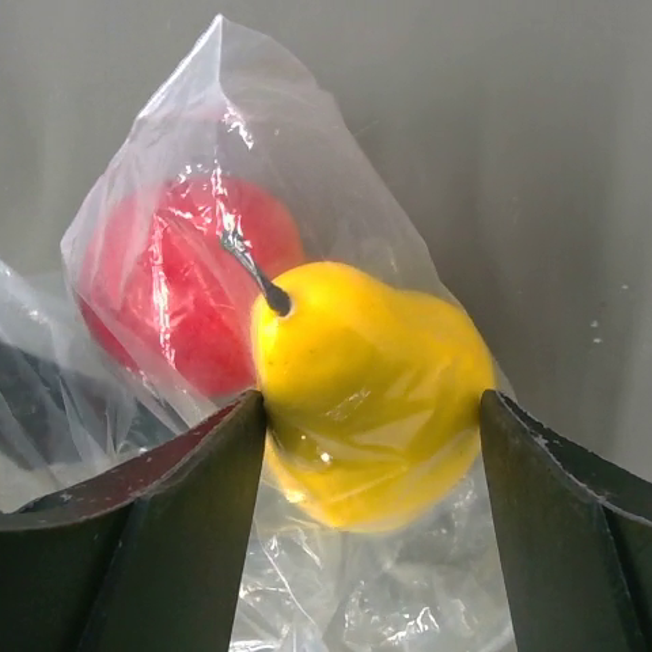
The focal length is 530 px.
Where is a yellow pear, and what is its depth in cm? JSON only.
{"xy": [366, 387], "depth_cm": 13.7}
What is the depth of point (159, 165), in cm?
17.2
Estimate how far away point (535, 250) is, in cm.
18.0
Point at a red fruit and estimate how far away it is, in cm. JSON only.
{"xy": [184, 292], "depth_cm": 16.3}
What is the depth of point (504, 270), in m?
0.184
